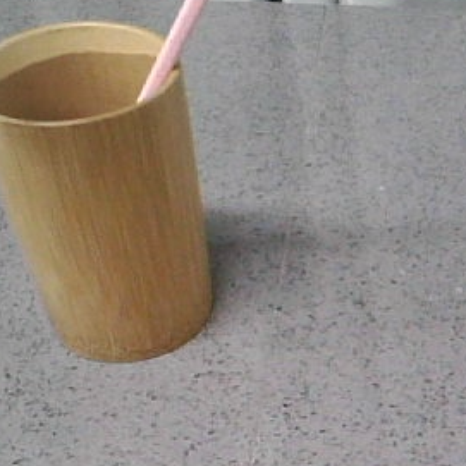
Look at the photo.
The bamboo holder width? To fit around the bamboo holder, the fingers should spread 7.8 cm.
